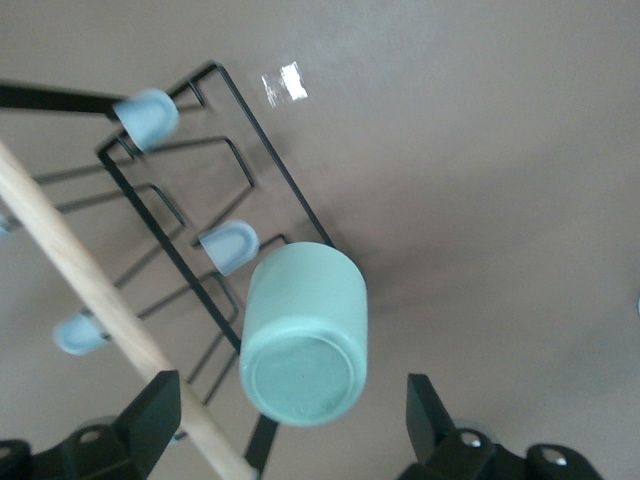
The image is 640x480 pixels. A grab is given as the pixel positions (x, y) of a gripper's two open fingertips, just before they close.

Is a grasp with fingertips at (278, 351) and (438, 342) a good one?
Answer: No

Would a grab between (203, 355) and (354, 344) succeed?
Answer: No

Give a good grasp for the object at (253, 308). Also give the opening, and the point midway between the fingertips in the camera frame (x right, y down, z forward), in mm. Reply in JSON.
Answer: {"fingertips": [[236, 344], [383, 313]], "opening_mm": 85, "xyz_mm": [-8, 48, 211]}

